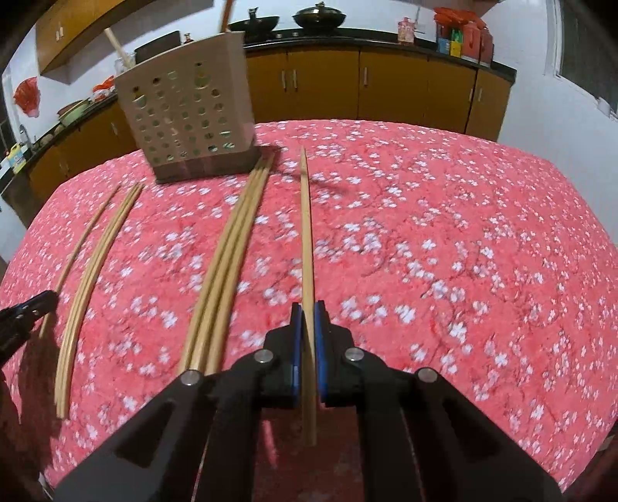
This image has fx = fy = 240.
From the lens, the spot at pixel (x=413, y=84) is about 102.9 centimetres away.
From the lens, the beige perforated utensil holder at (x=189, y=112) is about 17.3 centimetres away.
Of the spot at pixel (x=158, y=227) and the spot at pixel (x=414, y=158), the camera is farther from the spot at pixel (x=414, y=158).
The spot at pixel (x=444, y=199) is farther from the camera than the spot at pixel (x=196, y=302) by 5.6 centimetres.
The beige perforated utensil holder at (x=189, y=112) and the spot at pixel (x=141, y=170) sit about 16.3 centimetres from each other.
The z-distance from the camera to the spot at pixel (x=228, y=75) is 14.9 centimetres.
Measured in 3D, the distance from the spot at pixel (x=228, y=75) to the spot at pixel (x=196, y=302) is 18.0 centimetres.
